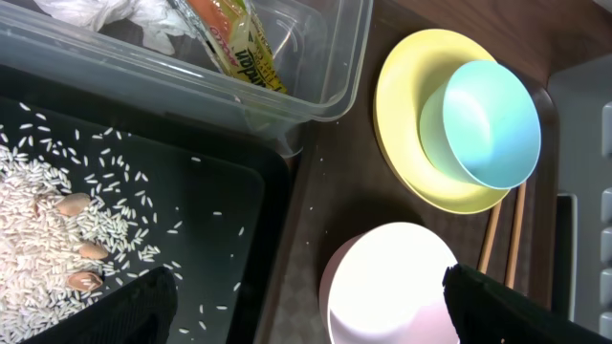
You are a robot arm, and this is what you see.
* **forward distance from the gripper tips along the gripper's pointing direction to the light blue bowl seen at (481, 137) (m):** 0.24
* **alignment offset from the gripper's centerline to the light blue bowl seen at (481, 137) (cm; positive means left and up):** -18, -4
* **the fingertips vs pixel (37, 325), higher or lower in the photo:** higher
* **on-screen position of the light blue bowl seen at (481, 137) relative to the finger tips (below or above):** above
